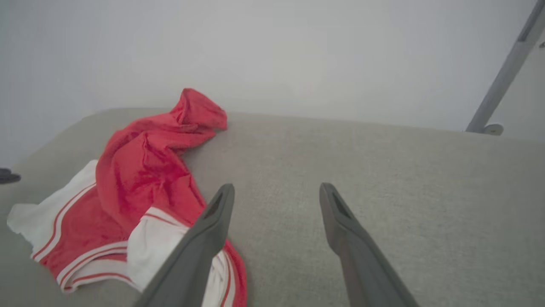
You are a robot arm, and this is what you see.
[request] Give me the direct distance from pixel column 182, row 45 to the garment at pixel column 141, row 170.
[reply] 0.418 m
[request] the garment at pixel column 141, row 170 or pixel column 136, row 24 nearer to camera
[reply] the garment at pixel column 141, row 170
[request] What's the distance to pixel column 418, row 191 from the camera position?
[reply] 0.252 m
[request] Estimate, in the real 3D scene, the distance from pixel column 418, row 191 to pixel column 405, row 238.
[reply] 0.070 m
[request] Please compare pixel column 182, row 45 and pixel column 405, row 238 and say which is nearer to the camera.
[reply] pixel column 405, row 238
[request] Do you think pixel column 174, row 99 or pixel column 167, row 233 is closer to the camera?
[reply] pixel column 167, row 233
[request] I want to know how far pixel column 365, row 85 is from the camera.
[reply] 0.484 m
